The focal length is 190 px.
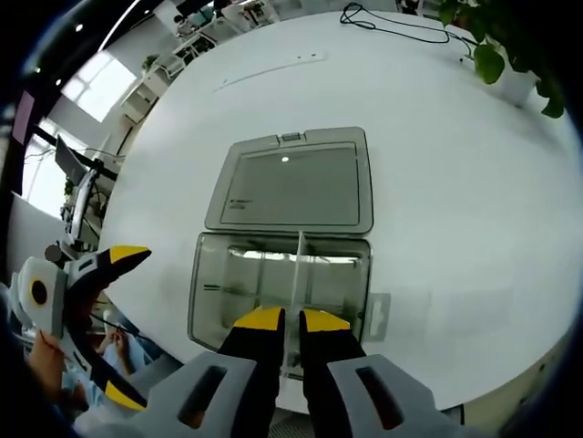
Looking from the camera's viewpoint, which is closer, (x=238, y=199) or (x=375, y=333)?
(x=375, y=333)

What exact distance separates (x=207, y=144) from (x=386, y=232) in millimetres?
307

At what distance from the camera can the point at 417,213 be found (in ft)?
0.523

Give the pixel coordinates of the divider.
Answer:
(298,275)

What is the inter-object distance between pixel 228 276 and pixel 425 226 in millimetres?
214

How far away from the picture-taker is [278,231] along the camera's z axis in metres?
0.159

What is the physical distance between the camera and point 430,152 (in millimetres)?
169

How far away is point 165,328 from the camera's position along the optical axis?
216 millimetres

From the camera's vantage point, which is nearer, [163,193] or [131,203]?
[163,193]

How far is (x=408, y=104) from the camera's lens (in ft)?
0.640

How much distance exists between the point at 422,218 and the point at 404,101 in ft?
0.575

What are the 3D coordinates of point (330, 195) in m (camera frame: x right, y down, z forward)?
(0.034, -0.024, 0.168)

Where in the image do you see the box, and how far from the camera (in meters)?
(238, 284), 0.197 meters

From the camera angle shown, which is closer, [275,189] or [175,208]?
[275,189]

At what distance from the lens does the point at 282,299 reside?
0.583ft

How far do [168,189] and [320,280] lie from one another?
0.307m

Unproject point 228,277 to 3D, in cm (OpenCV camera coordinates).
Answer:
(-7.2, 6.2, 20.2)

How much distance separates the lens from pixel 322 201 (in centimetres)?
16.9

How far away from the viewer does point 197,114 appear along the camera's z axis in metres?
0.354
